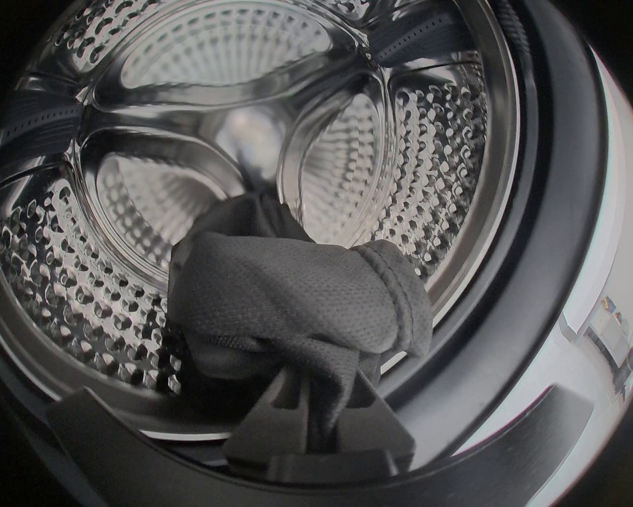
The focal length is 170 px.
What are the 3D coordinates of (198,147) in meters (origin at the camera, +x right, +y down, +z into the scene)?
(-0.124, -0.112, 0.143)

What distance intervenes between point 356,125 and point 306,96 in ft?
0.483

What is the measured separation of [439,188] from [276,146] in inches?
9.27

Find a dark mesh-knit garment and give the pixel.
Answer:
(297,290)

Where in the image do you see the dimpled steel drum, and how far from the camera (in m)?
(422,165), 0.232 m

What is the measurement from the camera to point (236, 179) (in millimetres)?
175

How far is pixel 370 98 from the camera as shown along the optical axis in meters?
0.223

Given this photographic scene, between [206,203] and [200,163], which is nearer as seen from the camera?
[200,163]

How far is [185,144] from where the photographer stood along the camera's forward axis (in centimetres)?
13.7

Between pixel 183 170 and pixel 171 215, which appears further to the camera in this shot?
pixel 171 215

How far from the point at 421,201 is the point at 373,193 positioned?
108 mm

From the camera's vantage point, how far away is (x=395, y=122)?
0.808ft

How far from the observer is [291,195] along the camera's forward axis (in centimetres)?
22.3

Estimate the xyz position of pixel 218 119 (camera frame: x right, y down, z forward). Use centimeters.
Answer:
(-10.1, -13.8, 13.5)

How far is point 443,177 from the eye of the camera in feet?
0.670

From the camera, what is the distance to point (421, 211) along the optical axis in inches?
9.60

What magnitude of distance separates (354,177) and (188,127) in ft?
0.985

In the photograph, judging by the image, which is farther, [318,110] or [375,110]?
[375,110]

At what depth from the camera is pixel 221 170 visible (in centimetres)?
16.5
